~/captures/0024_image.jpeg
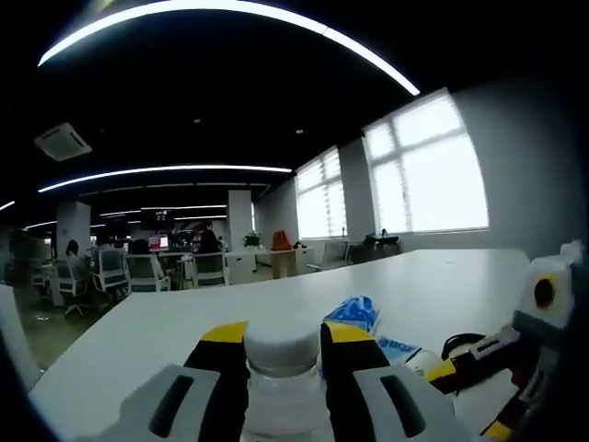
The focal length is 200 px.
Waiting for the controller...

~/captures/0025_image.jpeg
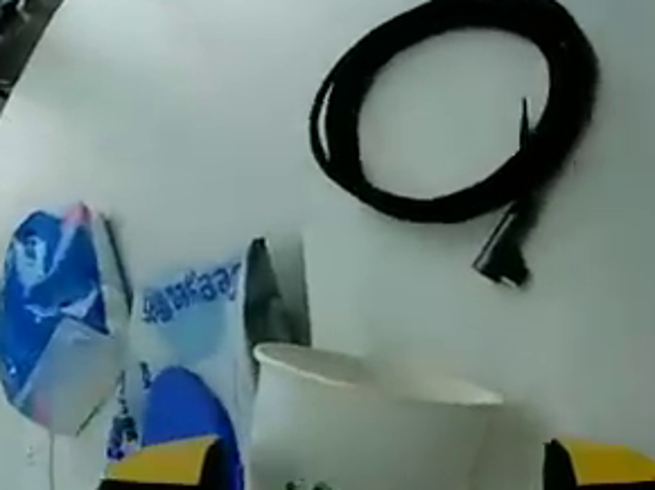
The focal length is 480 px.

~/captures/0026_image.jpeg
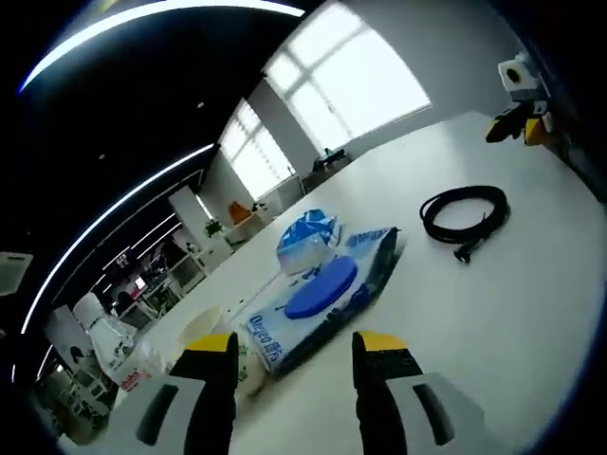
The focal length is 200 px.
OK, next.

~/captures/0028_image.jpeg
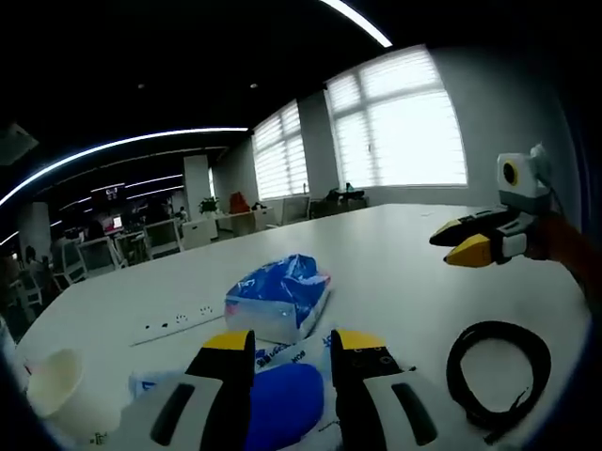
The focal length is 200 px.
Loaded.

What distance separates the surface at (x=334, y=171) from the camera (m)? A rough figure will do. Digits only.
2.7
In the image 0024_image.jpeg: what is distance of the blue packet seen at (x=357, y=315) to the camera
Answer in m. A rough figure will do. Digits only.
0.3
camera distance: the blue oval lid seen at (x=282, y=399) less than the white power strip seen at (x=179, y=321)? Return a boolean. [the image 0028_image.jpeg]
true
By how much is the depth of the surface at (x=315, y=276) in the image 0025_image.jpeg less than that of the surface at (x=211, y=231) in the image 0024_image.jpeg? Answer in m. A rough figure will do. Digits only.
2.6
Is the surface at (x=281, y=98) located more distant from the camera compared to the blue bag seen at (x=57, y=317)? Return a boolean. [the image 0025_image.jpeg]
true
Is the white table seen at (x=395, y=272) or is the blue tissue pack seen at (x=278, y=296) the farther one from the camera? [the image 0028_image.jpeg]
white table
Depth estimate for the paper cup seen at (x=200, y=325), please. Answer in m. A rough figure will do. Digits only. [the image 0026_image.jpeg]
0.2
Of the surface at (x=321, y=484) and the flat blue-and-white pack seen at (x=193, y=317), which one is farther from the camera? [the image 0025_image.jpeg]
flat blue-and-white pack seen at (x=193, y=317)
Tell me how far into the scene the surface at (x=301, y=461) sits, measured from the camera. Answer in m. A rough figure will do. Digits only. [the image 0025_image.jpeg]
0.1
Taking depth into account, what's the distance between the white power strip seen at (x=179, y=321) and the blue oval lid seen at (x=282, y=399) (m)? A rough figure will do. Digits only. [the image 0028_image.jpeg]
0.2
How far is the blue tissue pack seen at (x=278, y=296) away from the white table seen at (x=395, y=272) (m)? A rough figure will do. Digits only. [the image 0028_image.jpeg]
0.2
